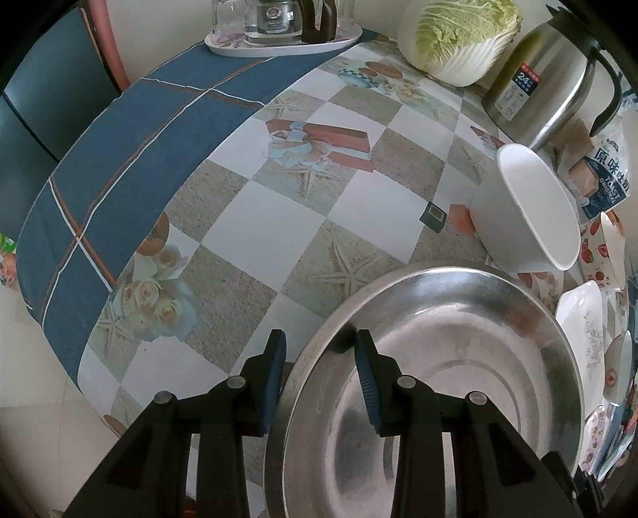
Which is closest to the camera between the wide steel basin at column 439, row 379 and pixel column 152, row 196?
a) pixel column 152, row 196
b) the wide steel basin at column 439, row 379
b
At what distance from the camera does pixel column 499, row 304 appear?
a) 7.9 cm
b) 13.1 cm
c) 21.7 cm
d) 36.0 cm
b
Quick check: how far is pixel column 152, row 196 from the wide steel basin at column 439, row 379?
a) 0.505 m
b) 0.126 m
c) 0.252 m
c
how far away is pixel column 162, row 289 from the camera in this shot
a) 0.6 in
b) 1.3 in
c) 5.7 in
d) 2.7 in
c
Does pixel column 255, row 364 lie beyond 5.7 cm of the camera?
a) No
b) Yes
b
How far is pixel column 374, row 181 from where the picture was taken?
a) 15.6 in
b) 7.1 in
b
